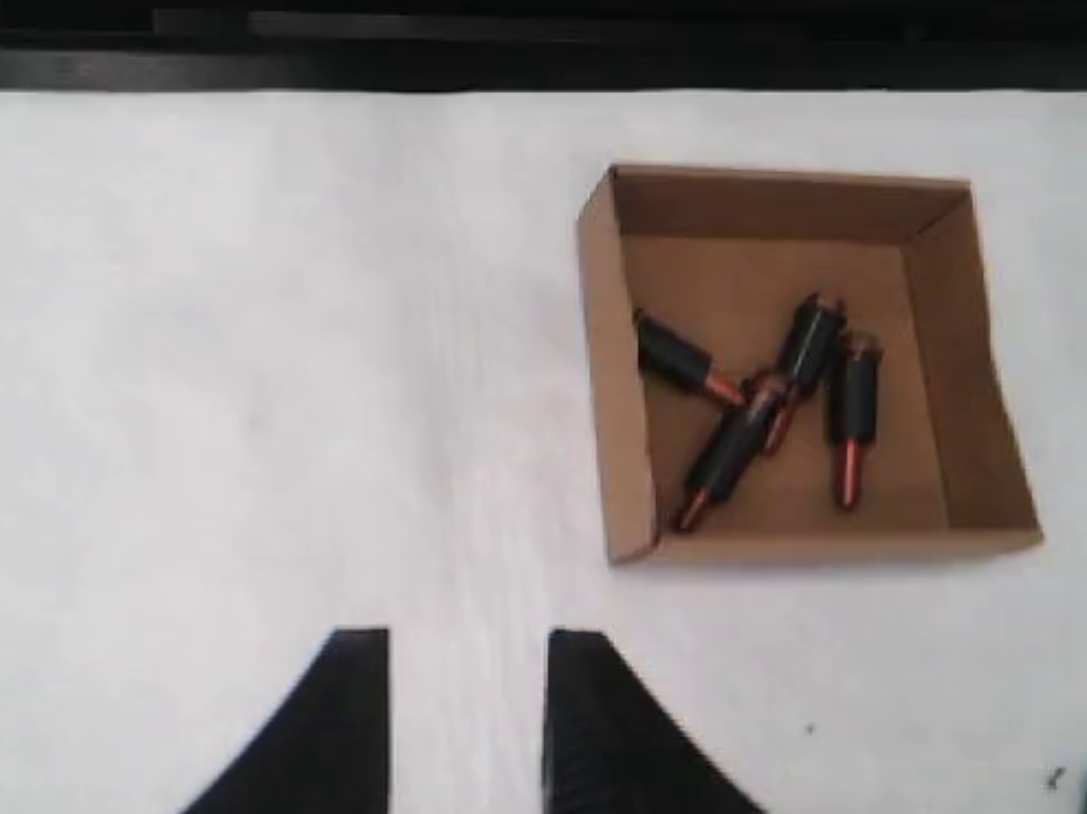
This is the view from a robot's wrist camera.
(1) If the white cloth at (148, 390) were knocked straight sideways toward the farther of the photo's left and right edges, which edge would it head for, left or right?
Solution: right
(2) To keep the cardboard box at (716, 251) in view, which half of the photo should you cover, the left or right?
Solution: left
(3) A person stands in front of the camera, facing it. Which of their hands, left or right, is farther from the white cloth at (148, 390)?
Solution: left
